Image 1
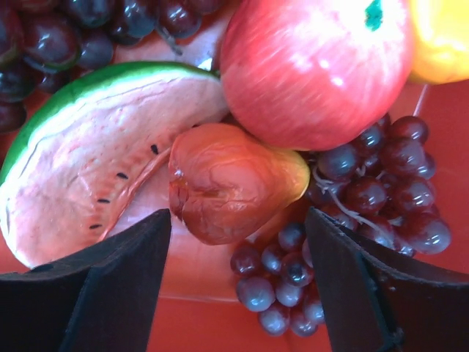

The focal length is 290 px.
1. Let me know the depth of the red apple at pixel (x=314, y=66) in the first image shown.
Close to 101 mm.
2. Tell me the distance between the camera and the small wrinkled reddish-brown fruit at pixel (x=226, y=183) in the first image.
121 mm.
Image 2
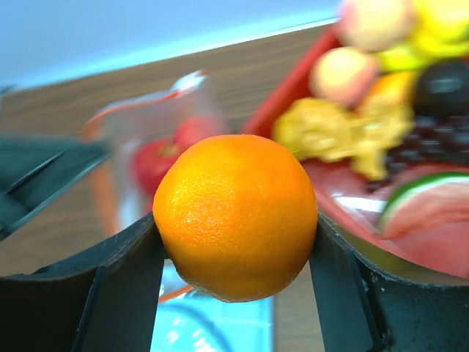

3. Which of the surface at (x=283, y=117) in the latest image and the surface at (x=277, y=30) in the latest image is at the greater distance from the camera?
The surface at (x=277, y=30) in the latest image is farther.
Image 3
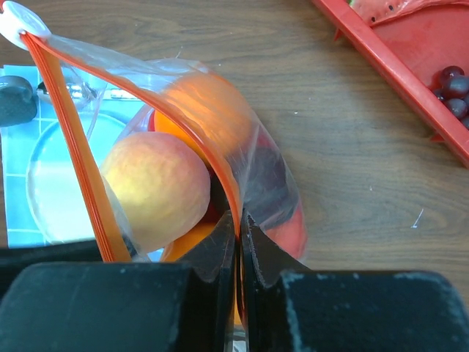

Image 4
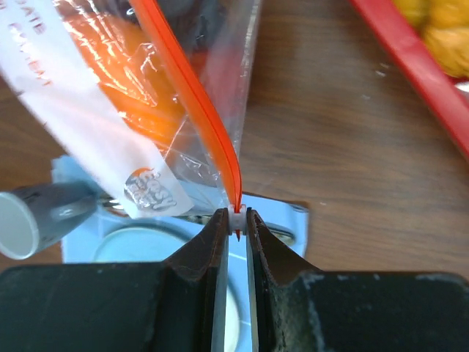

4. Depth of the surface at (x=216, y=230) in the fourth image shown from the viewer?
Looks like 111 mm.
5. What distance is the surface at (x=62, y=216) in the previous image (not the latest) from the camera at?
It's roughly 400 mm from the lens.
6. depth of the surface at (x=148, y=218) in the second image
127 mm or so.
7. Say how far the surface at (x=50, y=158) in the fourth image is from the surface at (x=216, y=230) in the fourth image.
340 mm or so.
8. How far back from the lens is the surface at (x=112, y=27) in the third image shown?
Maybe 358 mm.
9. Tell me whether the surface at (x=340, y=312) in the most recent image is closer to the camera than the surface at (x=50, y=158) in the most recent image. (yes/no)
yes
